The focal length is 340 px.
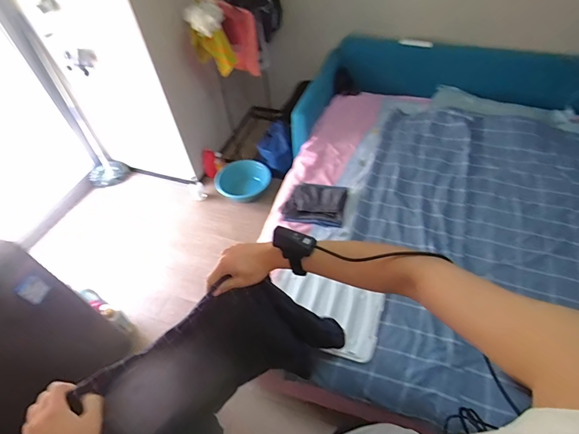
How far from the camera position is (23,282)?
1042mm

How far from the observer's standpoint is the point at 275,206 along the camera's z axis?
1723 millimetres

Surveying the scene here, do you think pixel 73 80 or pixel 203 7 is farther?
pixel 73 80

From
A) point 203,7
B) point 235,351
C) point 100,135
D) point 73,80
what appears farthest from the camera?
point 100,135

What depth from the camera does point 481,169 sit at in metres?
1.557

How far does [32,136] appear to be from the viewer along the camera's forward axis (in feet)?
6.696

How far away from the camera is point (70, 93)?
2.035 m

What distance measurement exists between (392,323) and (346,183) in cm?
69.2

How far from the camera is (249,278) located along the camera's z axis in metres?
0.581

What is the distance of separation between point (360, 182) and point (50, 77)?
1873mm

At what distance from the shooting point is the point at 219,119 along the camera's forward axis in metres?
2.309

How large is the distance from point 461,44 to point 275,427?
192.3 cm

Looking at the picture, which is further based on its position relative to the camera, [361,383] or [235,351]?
[361,383]

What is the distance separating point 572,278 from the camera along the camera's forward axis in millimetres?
1197

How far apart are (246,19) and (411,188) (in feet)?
4.018

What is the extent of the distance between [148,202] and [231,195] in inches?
26.02

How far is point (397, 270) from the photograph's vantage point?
0.474 meters

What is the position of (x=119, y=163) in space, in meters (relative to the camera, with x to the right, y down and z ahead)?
(-1.205, -0.380, 2.388)

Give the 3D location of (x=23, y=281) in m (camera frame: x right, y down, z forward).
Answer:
(-0.826, 0.202, 1.045)

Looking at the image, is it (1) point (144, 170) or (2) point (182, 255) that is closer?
(2) point (182, 255)

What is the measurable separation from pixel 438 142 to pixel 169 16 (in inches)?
62.76

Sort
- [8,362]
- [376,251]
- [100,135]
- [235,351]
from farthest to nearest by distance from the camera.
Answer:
[100,135]
[8,362]
[235,351]
[376,251]

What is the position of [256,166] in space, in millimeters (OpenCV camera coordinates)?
(-220, -335, 2218)
